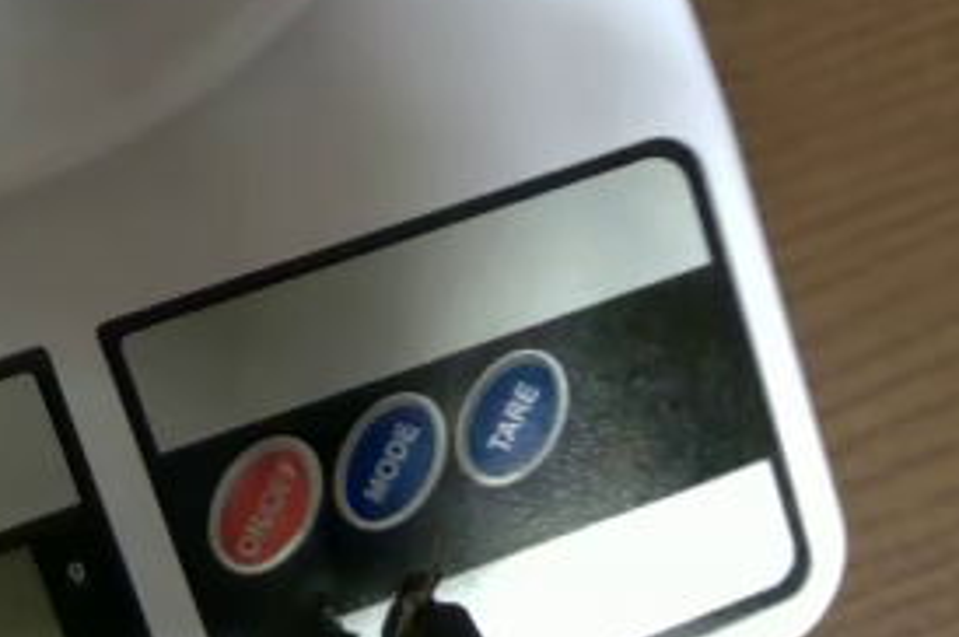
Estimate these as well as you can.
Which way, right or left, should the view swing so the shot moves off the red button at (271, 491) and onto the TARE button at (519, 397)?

right

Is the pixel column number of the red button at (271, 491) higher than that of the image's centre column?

no

